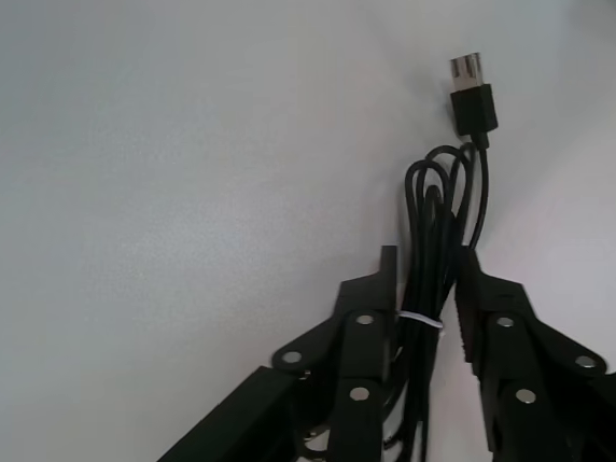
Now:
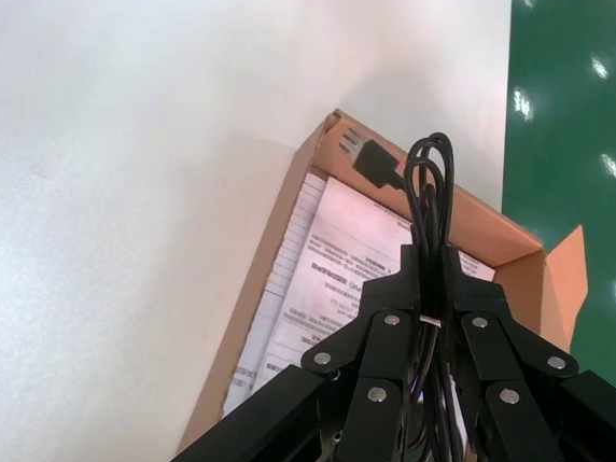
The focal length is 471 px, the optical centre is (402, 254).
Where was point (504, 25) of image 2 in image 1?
out of view
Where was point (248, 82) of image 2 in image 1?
out of view
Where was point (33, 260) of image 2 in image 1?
out of view
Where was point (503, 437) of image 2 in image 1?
on the gripper
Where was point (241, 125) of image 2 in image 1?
out of view
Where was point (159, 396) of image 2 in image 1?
out of view
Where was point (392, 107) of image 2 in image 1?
out of view
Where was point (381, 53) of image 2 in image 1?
out of view
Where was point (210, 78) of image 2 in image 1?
out of view
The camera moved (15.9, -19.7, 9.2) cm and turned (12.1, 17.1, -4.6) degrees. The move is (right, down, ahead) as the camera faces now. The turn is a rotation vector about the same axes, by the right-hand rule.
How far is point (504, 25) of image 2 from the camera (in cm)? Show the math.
Same point in image 1: out of view, so can't triangulate
Estimated depth: about 45.9 cm
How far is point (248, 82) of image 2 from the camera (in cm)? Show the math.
Same point in image 1: out of view, so can't triangulate
Estimated depth: about 29.0 cm
